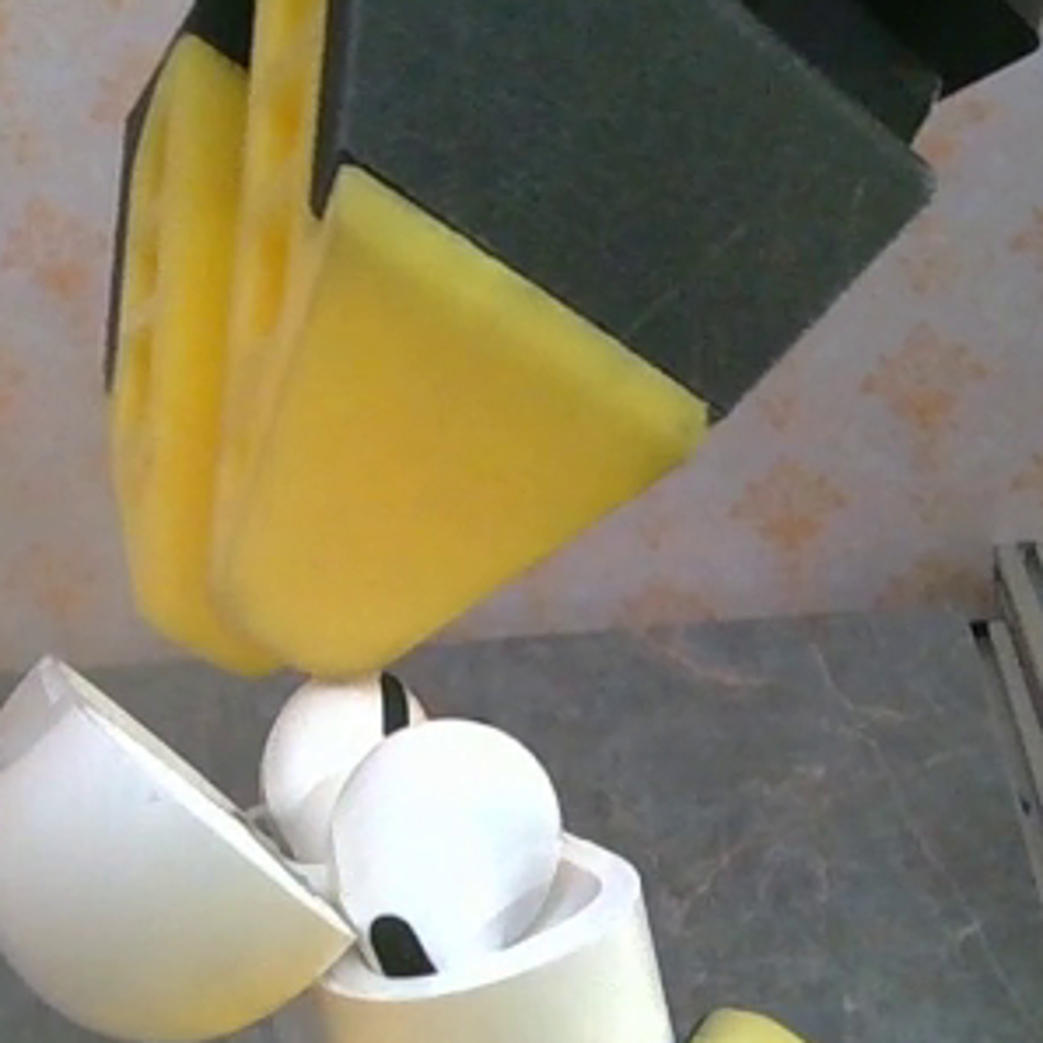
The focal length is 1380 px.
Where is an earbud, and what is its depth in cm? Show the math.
Position in the image: (446, 813)
Edge pixels: (334, 848), (558, 848)
Apparent size = 558 - 334 = 224 px
Real size: about 1.4 cm
Depth = focal length * real size / apparent size = 1380 * 1.4 / 224 = 8.6 cm
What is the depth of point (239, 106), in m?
0.138
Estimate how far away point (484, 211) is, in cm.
9.6
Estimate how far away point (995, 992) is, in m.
0.462
